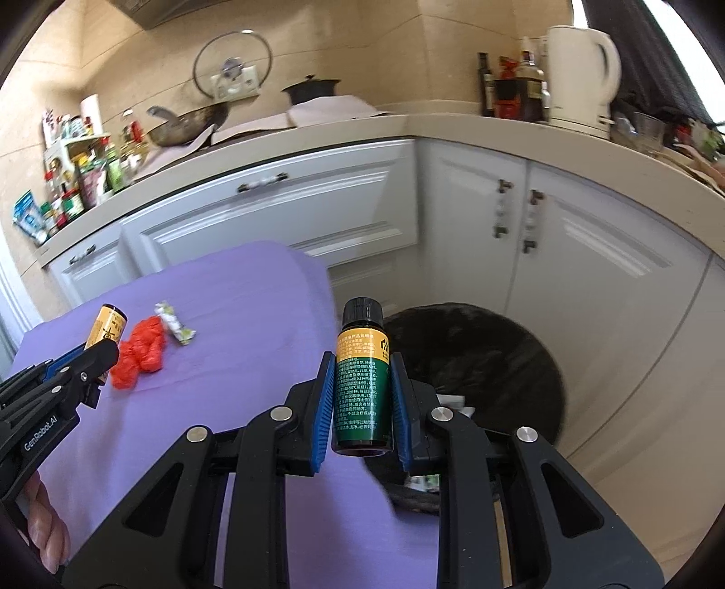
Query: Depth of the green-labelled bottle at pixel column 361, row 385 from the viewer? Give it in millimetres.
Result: 101 millimetres
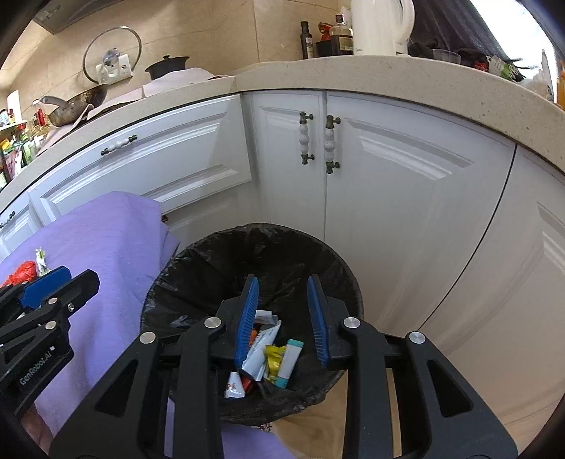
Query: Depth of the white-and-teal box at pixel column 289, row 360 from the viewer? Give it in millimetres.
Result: 253 millimetres
